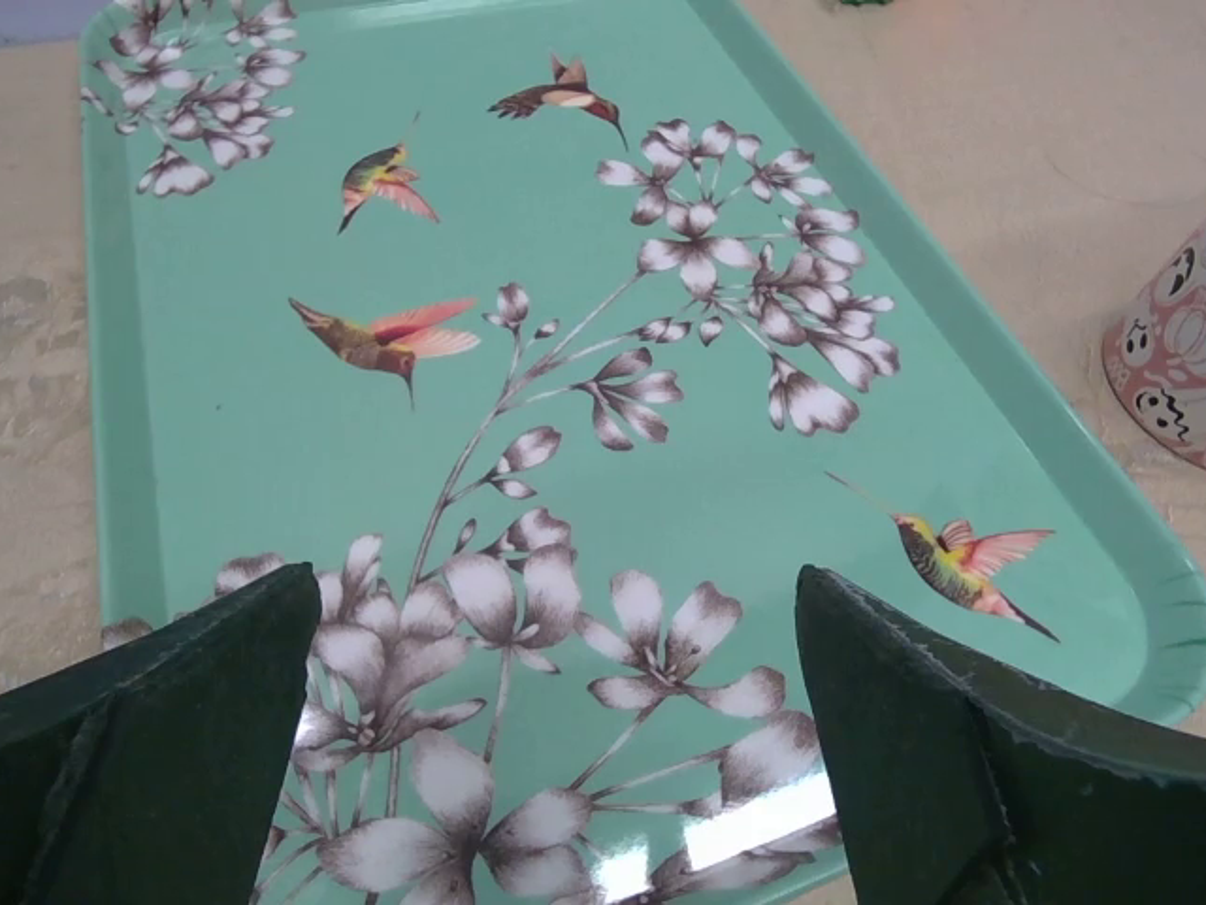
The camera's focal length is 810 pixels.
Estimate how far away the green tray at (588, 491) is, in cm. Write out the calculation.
True size: about 33.1 cm
Edges: (96, 453), (1101, 447)
Apparent size = sqrt((1101 - 96)^2 + (453 - 447)^2) = 1005 px
Depth = focal length * true size / apparent size = 810 * 33.1 / 1005 = 26.7 cm
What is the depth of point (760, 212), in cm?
34.4
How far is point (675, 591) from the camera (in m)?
0.246
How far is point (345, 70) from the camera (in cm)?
38.2
